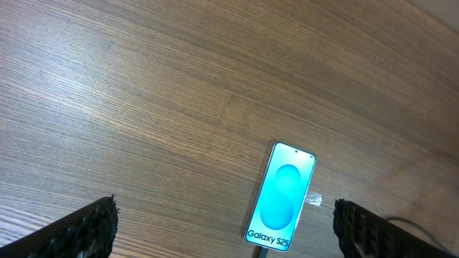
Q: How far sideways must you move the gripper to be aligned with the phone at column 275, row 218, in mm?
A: Around 64 millimeters to the right.
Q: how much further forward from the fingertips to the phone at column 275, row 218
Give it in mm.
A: About 168 millimeters.
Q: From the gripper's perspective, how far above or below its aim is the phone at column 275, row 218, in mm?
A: It's 185 millimeters down.
